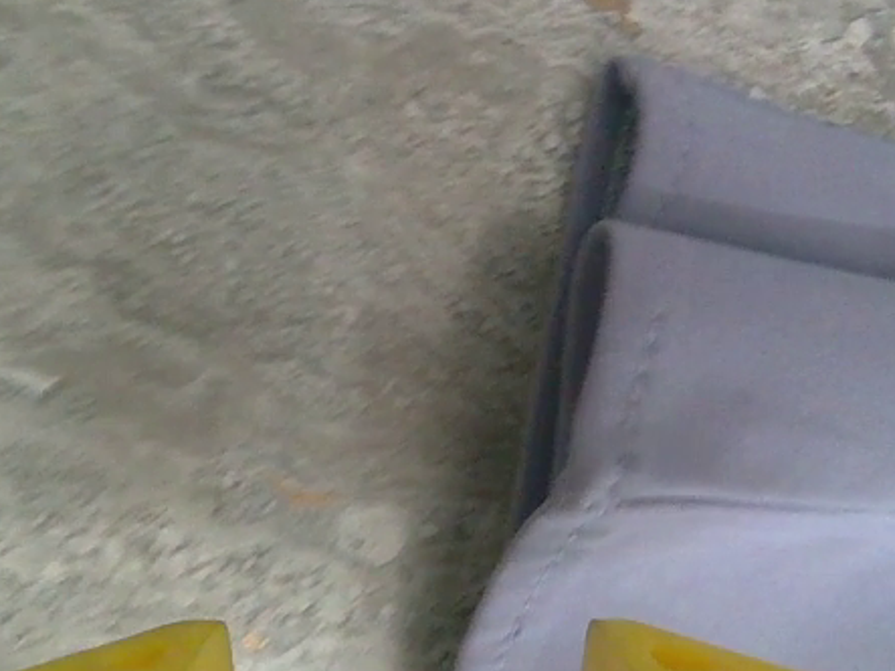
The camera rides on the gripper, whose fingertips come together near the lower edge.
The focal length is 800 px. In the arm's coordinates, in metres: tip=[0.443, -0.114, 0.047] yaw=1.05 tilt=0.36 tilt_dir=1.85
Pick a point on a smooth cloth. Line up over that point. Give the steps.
Smooth cloth: pixel (778, 451)
Where the gripper would land: (361, 566)
Error right in the image ≈ 0.054 m
Error up in the image ≈ 0.021 m
Image right, in the arm's axes = (cos(yaw), sin(yaw)) = (cos(1.05), sin(1.05)) = (0.498, 0.867)
Image up, in the arm's axes = (-sin(yaw), cos(yaw)) = (-0.867, 0.498)
Move = error right * image right + error up * image up = 0.054 * (0.498, 0.867) + 0.021 * (-0.867, 0.498) = (0.009, 0.057) m
Target = tip + move = (0.443, -0.114) + (0.009, 0.057) = (0.452, -0.057) m
Length of the move = sqrt(0.009^2 + 0.057^2) = 0.058 m
Lined up before the move (within 0.02 m)? 0.058 >= 0.02, so no
